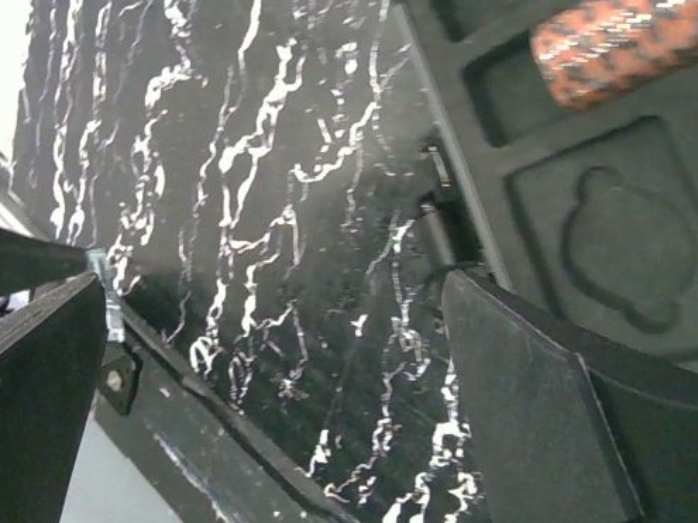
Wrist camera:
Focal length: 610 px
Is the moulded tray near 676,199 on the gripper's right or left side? right
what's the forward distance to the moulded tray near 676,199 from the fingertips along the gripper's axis about 2.6 in
